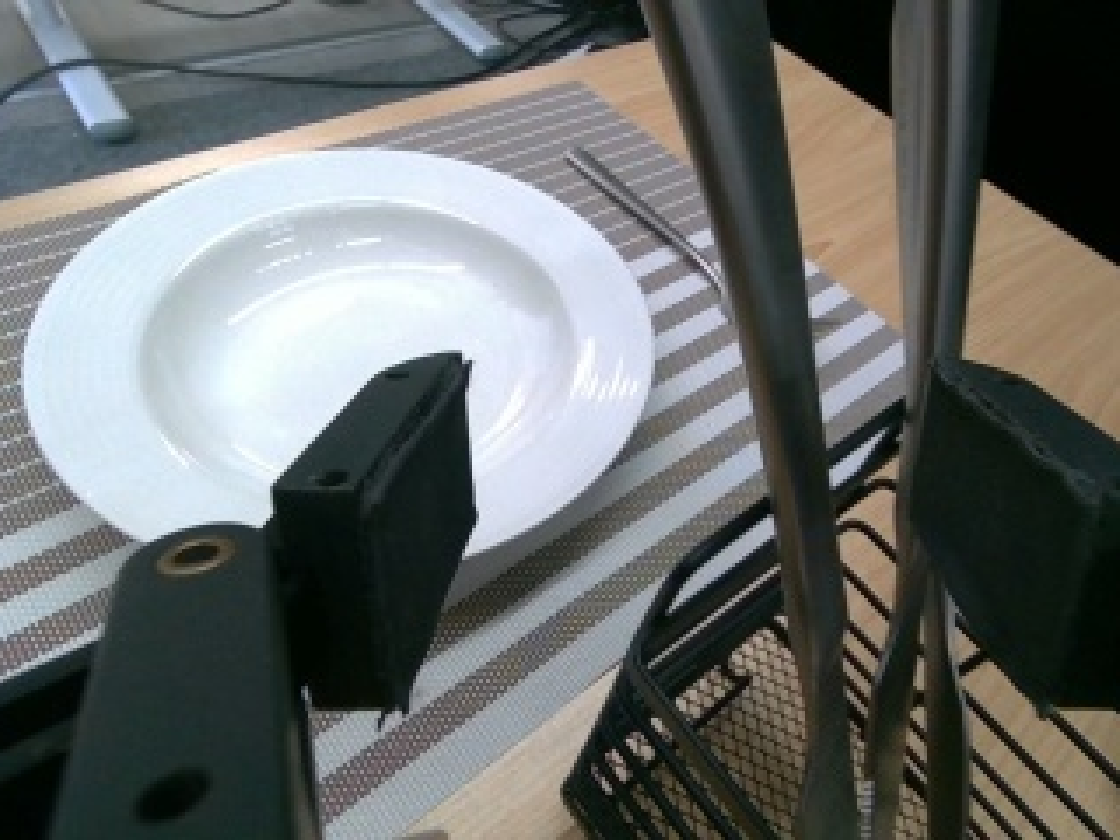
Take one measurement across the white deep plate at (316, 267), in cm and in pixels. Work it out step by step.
Physical size ≈ 20.7 cm
Edge pixels: (30, 335), (649, 362)
Size in the image = √((649 - 30)² + (362 - 335)²) = 620 px
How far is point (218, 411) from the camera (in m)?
0.27
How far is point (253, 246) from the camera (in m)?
0.30
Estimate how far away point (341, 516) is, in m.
0.07
